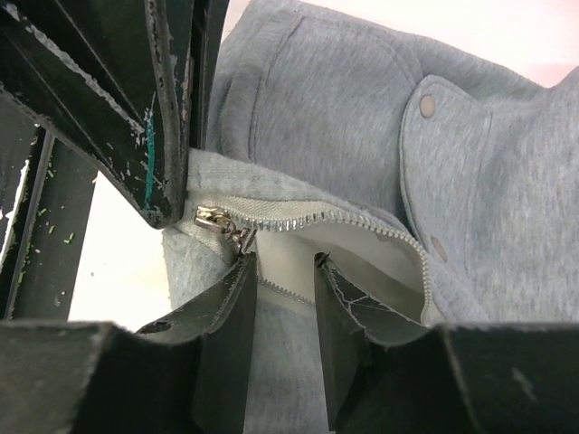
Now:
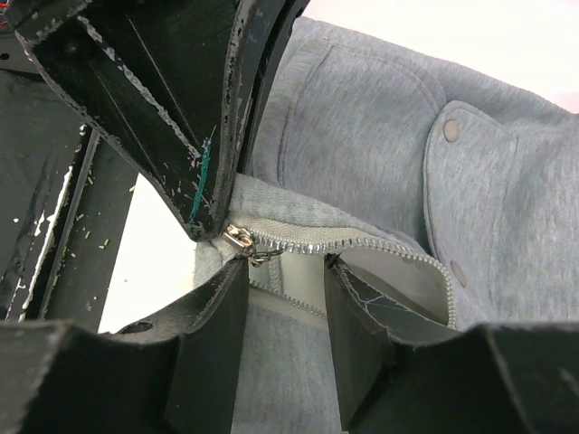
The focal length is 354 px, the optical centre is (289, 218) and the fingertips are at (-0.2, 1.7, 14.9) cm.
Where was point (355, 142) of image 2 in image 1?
[330, 117]
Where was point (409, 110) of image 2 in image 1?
[385, 84]
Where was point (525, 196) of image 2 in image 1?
[498, 173]
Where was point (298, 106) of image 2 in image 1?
[270, 77]
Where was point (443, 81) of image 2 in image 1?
[419, 54]
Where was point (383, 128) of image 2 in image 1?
[358, 103]
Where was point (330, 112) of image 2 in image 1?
[304, 84]
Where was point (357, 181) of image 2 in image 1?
[334, 157]
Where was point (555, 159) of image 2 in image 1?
[528, 135]
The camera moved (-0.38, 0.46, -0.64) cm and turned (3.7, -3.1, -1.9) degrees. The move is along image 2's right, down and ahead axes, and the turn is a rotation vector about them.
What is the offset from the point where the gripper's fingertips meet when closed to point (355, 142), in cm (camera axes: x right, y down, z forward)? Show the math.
Match in image 1: (330, 117)
Lens distortion: small
With the camera's turn undone = (330, 117) rotated by (-3.7, 3.1, 1.9) degrees = (352, 142)
Parallax in x = 352 - 355 = -3 px, too small to triangulate
Estimated depth ~ 22.5 cm
Right of the camera = (x - centre x) * depth / focal length = (355 - 289) * 22.5 / 354 = 4.2 cm
Down from the camera = (y - centre y) * depth / focal length = (142 - 218) * 22.5 / 354 = -4.8 cm
Offset = (right, down, depth) - fingertips = (4.2, -4.8, 22.5) - (-0.2, 1.7, 14.9) = (4.4, -6.5, 7.6) cm
Between the fingers? no
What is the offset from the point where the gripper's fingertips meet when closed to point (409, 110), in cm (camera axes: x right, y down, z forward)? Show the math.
Match in image 1: (385, 84)
Lens distortion: small
With the camera's turn undone = (385, 84) rotated by (-3.7, 3.1, 1.9) degrees = (408, 111)
Parallax in x = 408 - 409 = -1 px, too small to triangulate
Estimated depth ~ 24.5 cm
Right of the camera = (x - centre x) * depth / focal length = (409 - 289) * 24.5 / 354 = 8.3 cm
Down from the camera = (y - centre y) * depth / focal length = (110 - 218) * 24.5 / 354 = -7.5 cm
Offset = (right, down, depth) - fingertips = (8.3, -7.5, 24.5) - (-0.2, 1.7, 14.9) = (8.5, -9.2, 9.6) cm
Between the fingers? no
